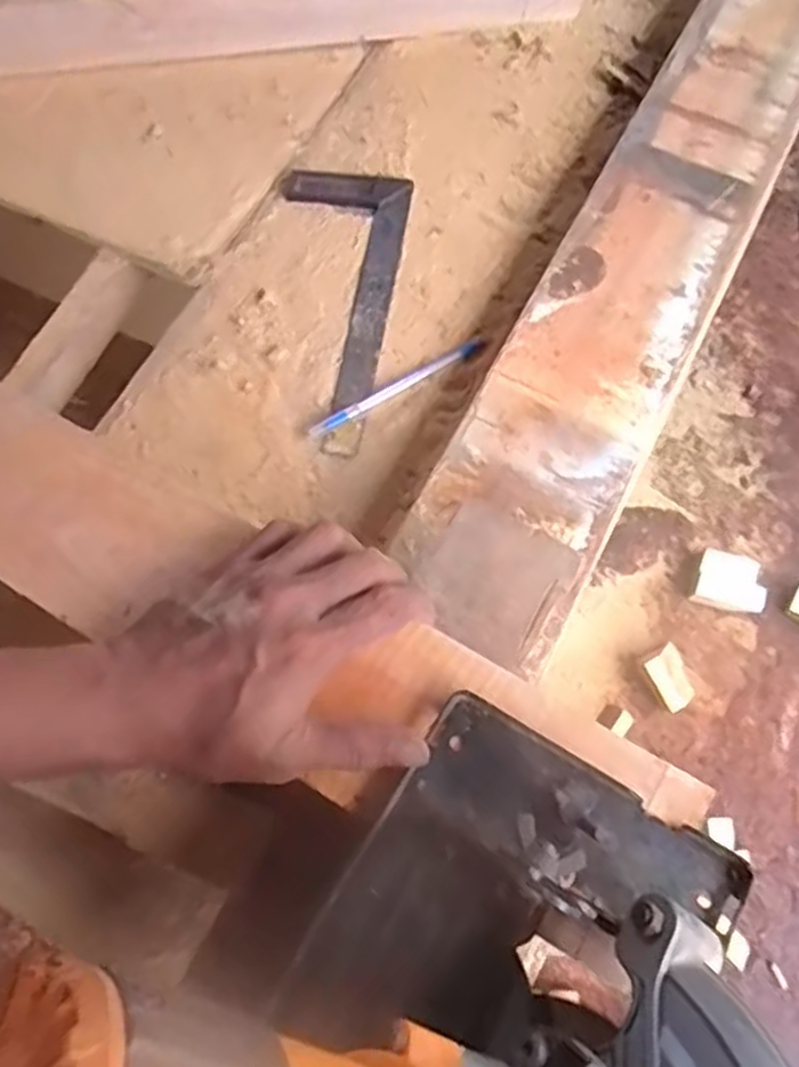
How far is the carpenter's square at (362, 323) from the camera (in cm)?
61.4
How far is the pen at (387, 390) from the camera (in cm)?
58.3
